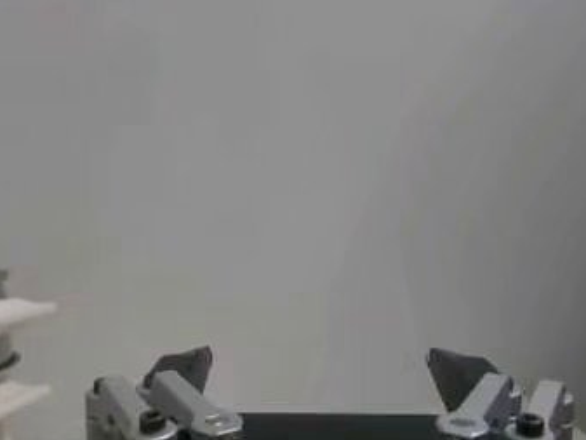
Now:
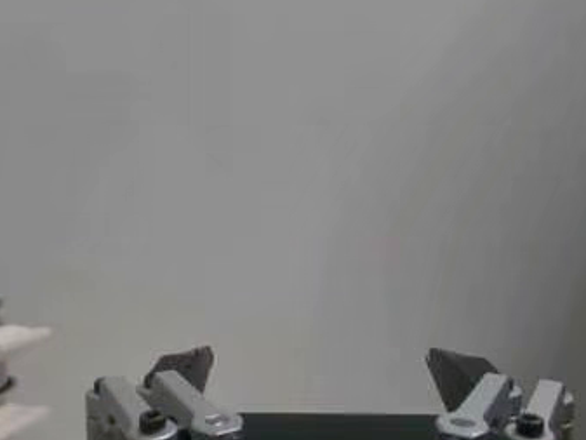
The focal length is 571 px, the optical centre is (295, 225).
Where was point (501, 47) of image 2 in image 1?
[543, 26]
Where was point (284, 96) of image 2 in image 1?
[311, 74]
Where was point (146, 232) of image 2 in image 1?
[166, 212]
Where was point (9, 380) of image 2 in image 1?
[13, 355]
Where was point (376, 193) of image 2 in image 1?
[405, 178]
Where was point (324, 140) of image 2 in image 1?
[351, 120]
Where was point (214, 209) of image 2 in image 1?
[236, 190]
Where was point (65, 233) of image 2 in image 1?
[83, 212]
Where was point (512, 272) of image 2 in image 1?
[547, 264]
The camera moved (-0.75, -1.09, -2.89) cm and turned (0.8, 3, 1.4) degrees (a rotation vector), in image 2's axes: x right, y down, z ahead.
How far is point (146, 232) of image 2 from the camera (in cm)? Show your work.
Same point in image 1: (166, 212)
Lens distortion: small
With the camera's turn undone = (166, 212) rotated by (-0.8, -3, -1.4) degrees = (134, 223)
Parallax in x = 134 - 146 = -12 px
Pixels from centre = 134 - 295 = -161 px
Depth = (focal length * move right - pixels from centre * move ahead) / parallax = (571 * (-0.75) - (-161) * (-2.89)) / (-12) = (-428.25 - 465.29) / (-12) = -893.54 / (-12) = 74.5 cm
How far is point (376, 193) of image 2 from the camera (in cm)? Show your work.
Same point in image 1: (405, 178)
Lens distortion: small
With the camera's turn undone = (405, 178) rotated by (-0.8, -3, -1.4) degrees = (373, 184)
Parallax in y = 184 - 193 = -9 px, too small to triangulate
Depth by eye ≈ 75.9 cm
